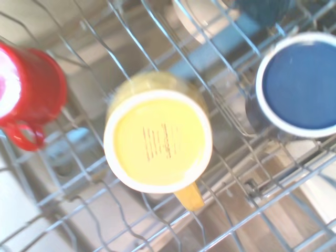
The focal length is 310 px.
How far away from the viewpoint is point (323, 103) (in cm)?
26.0

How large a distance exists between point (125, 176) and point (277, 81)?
145 mm

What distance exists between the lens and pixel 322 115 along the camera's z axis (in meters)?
0.259

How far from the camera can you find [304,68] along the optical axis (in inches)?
10.30

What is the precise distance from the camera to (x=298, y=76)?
262mm

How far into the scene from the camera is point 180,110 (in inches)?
9.30

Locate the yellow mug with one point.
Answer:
(157,139)

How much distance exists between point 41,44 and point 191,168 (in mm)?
242

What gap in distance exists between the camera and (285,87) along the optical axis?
0.262 metres

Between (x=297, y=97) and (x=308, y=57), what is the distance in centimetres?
3.5

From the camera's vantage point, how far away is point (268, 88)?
262 millimetres

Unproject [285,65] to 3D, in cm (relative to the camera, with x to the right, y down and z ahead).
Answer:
(9.4, -5.1, 26.2)

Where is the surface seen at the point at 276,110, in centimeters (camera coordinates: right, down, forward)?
(8.6, -1.4, 26.1)

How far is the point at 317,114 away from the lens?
0.851ft

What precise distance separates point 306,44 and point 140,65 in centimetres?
18.6
